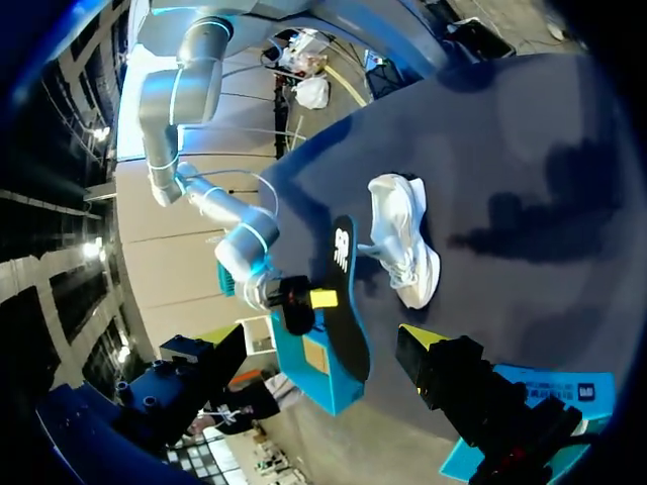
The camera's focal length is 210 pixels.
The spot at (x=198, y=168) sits 69.9 inches from the camera.
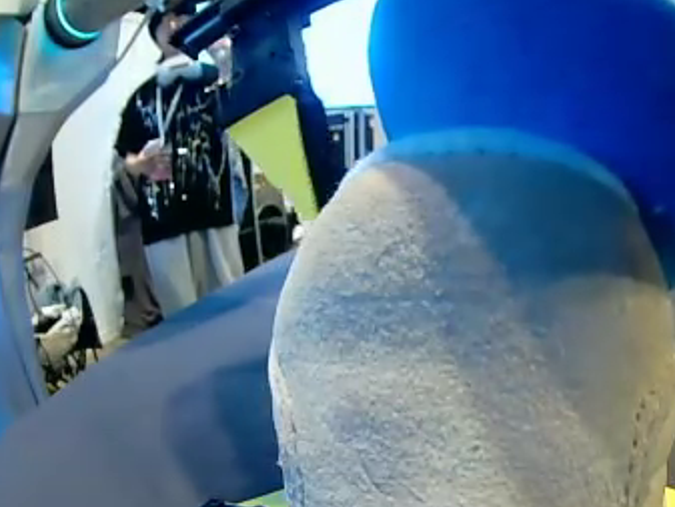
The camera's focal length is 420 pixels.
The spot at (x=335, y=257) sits 2.7 inches from the camera.
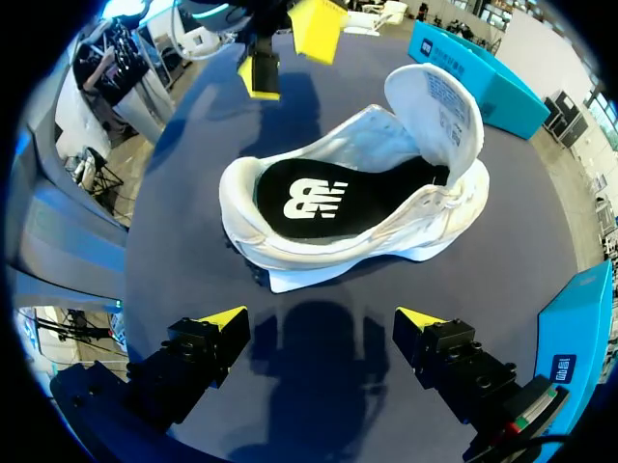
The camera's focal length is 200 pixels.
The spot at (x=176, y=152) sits 10.1 inches from the camera.
